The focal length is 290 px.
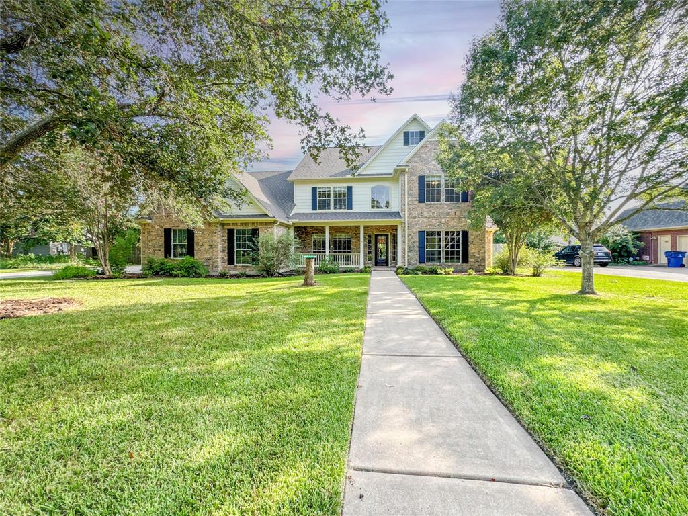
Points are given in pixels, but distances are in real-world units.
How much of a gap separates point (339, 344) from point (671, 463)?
9.77ft

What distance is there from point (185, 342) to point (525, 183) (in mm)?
9058

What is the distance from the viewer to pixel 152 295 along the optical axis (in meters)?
8.33

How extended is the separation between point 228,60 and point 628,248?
28996 mm

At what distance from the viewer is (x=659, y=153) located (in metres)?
6.59

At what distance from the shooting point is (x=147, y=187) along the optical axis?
5832mm

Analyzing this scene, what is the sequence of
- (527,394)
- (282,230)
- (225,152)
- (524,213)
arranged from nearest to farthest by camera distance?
(527,394) < (225,152) < (524,213) < (282,230)

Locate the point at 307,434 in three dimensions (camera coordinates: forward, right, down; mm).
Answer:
(2018, -252, 1214)

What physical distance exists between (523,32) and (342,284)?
8.51 metres

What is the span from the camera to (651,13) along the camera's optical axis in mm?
6195

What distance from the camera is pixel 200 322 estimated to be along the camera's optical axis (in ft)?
16.9

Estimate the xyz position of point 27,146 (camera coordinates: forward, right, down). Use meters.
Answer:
(4.65, -5.02, -1.76)

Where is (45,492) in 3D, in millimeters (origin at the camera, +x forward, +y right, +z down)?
(1576, -1605, 1259)

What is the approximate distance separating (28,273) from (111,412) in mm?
22383

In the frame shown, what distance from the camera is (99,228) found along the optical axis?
13.2 m

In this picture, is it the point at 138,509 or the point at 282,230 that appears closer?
the point at 138,509

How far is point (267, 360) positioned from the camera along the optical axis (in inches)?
133

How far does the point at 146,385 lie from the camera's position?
279 centimetres

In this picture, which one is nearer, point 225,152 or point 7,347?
point 7,347

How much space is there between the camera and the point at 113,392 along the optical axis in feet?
8.77

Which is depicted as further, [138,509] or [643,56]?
[643,56]

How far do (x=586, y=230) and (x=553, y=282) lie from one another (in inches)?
140

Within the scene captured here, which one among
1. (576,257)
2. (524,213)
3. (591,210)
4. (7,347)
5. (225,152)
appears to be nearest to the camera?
(7,347)
